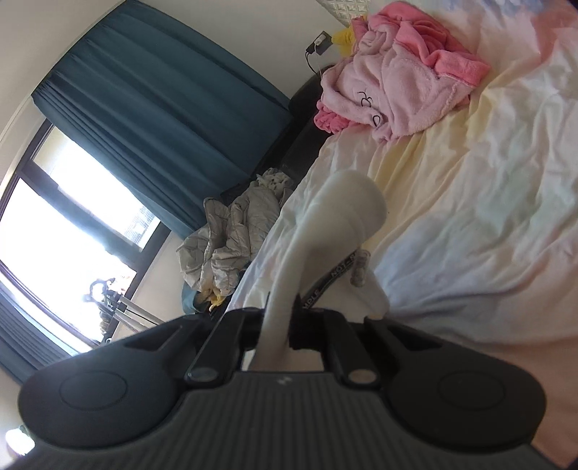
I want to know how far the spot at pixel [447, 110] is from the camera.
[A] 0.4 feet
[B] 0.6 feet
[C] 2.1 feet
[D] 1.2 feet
[D] 1.2 feet
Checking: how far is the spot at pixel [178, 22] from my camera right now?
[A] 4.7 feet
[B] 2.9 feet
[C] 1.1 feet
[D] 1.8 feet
[A] 4.7 feet
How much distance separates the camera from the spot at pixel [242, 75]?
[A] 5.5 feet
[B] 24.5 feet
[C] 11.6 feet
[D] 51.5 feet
[A] 5.5 feet
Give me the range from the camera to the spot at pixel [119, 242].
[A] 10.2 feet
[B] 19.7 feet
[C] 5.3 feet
[C] 5.3 feet
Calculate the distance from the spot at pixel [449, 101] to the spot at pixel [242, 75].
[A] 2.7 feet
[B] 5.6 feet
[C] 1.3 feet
[B] 5.6 feet
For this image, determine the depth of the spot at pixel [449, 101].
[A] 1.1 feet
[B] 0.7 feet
[A] 1.1 feet
